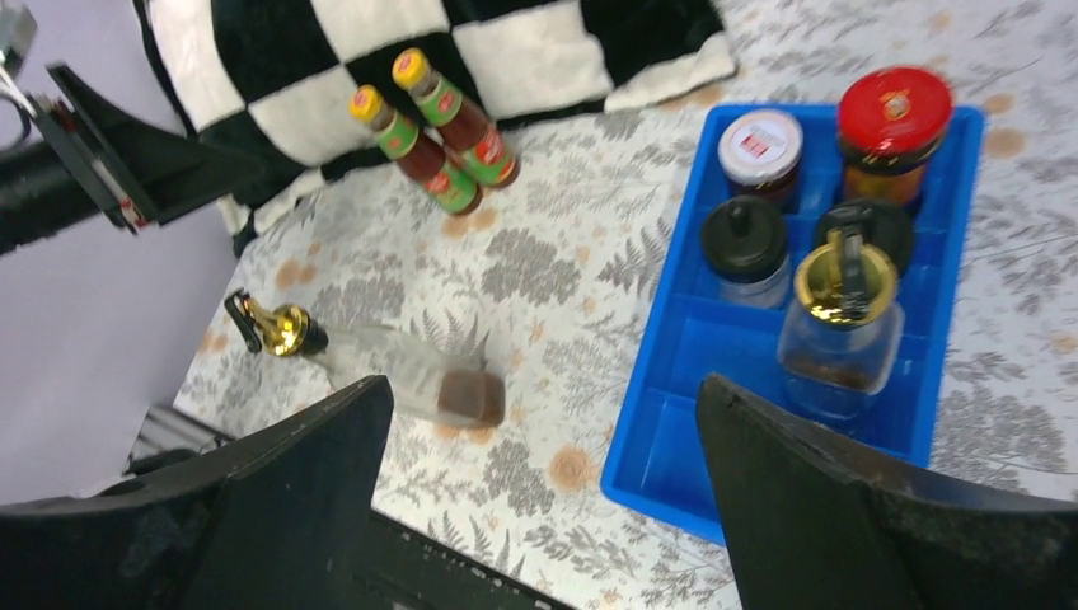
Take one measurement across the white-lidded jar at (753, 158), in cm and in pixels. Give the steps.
Physical span ~ 6.0 cm
Edges: (719, 155), (798, 163)
Span in pixels = sqrt((798 - 719)**2 + (163 - 155)**2) = 79 px
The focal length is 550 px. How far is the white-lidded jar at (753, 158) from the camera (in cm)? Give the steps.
Depth = focal length * physical span / span in pixels = 550 * 6.0 / 79 = 41.8 cm
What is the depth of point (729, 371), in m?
0.48
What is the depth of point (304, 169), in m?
0.79
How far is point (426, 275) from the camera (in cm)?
66.3
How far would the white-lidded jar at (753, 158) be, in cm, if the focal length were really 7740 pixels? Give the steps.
Depth = focal length * physical span / span in pixels = 7740 * 6.0 / 79 = 587.8 cm
